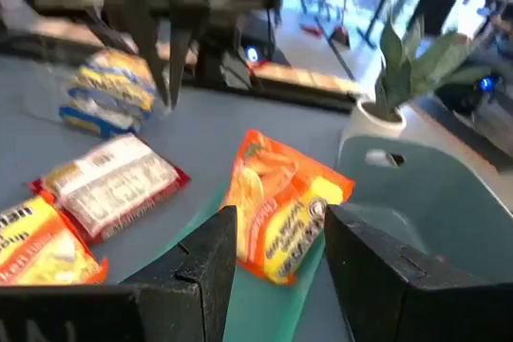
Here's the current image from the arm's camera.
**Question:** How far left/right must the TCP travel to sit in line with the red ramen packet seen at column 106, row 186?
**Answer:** Should be 17.7 centimetres left.

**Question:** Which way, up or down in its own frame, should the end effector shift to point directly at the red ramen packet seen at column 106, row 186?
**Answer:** It's down.

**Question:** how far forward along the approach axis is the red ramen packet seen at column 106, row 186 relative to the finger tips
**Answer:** I'd say 21.4 centimetres.

